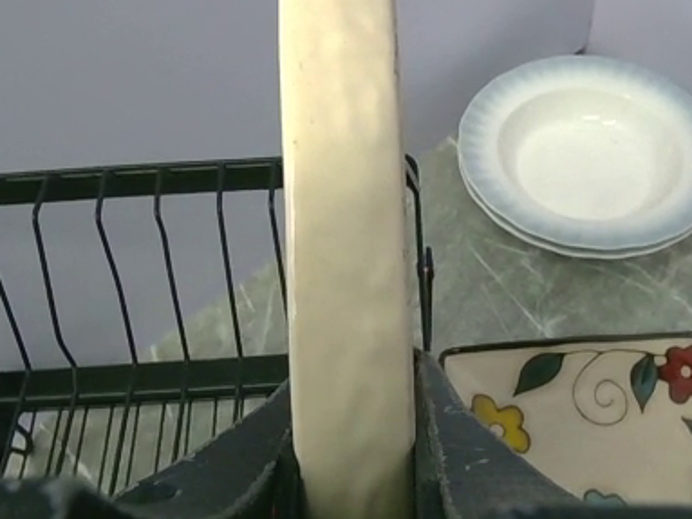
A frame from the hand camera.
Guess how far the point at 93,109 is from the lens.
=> Approximately 0.404m
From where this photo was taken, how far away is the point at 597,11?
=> Approximately 0.673m
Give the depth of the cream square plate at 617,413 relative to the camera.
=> Approximately 0.457m
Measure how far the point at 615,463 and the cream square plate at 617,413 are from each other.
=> Approximately 0.036m
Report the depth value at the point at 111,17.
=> Approximately 0.380m
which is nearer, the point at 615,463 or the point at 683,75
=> The point at 615,463
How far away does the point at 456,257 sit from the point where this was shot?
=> Approximately 0.559m
